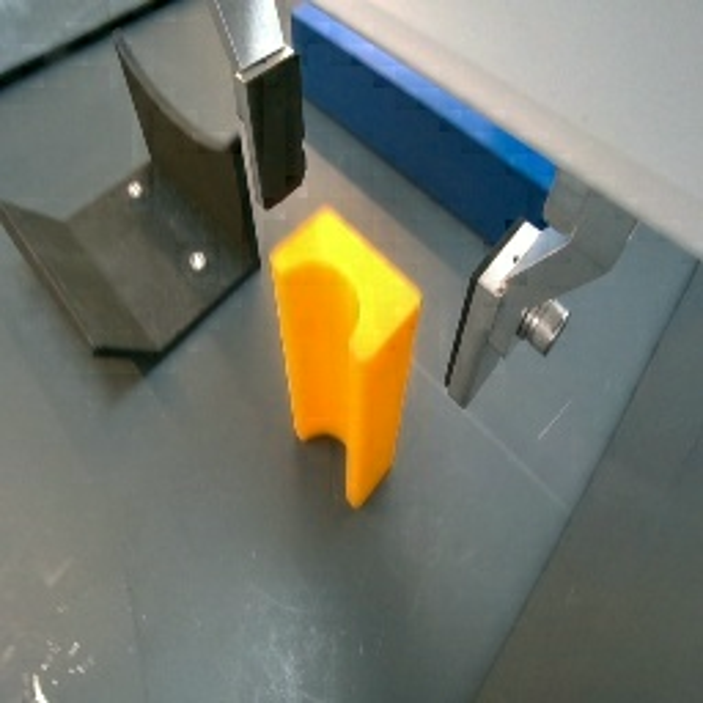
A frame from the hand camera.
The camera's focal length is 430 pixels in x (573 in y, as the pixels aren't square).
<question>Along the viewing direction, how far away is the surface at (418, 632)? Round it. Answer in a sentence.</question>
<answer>In this image, the depth of the surface at (418, 632) is roughly 19 centimetres.</answer>
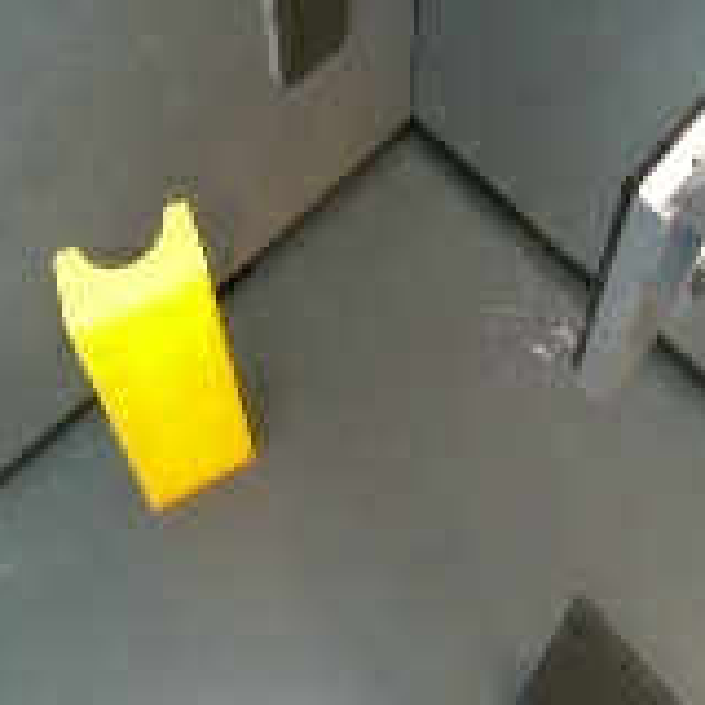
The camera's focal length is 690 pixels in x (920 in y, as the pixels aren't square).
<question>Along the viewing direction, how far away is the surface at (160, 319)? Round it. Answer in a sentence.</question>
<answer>In this image, the depth of the surface at (160, 319) is roughly 24 centimetres.</answer>
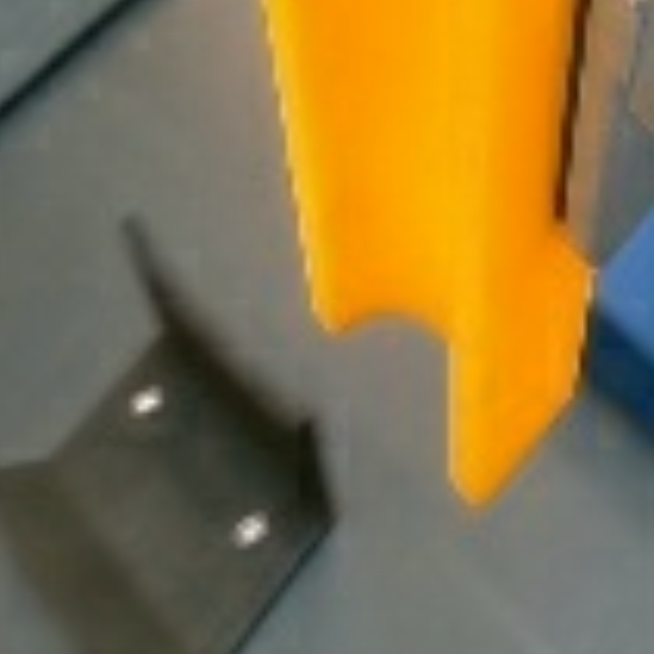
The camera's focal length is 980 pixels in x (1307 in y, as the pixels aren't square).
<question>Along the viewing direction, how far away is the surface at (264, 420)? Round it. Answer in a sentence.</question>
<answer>In this image, the depth of the surface at (264, 420) is roughly 43 centimetres.</answer>
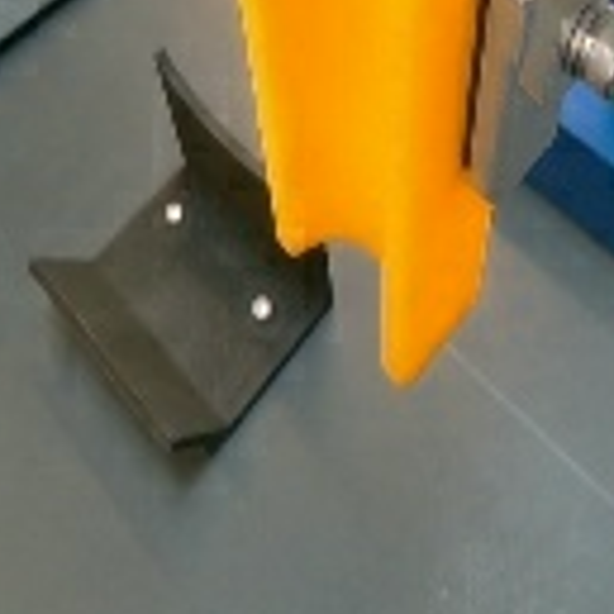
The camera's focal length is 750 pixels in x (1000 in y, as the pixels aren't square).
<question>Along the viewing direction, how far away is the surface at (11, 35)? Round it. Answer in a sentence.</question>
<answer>In this image, the depth of the surface at (11, 35) is roughly 53 centimetres.</answer>
